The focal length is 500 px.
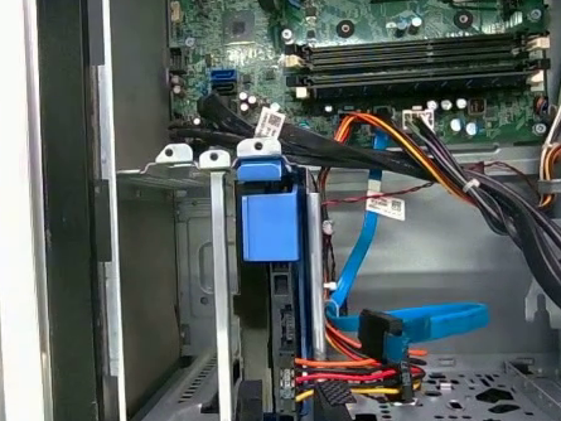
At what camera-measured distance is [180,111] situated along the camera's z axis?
0.34 metres

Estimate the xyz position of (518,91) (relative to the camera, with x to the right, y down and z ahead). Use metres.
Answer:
(0.152, -0.076, 0.324)

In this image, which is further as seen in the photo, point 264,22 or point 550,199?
point 264,22

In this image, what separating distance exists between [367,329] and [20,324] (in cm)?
28.7

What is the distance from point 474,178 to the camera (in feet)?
0.91

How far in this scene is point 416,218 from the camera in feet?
1.14

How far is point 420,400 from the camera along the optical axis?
29.1 centimetres

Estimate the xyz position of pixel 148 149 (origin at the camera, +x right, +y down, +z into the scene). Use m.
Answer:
(-0.076, -0.035, 0.284)

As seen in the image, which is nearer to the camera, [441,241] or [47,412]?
[441,241]

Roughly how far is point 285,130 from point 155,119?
0.09 meters

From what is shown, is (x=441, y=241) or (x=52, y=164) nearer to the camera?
(x=52, y=164)

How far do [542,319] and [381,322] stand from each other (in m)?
0.14

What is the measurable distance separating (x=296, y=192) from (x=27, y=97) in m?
0.28

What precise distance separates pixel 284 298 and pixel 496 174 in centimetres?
19.8

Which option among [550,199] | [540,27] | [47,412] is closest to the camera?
[550,199]

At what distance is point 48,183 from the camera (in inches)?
7.31

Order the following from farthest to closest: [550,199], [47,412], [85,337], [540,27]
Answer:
1. [47,412]
2. [540,27]
3. [550,199]
4. [85,337]

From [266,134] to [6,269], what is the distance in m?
0.24

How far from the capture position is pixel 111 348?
191 millimetres

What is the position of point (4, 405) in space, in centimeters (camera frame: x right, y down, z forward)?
(-21.3, 15.1, 37.3)

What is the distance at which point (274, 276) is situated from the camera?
0.660 feet

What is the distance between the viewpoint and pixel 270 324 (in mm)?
202

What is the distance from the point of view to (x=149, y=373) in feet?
0.88
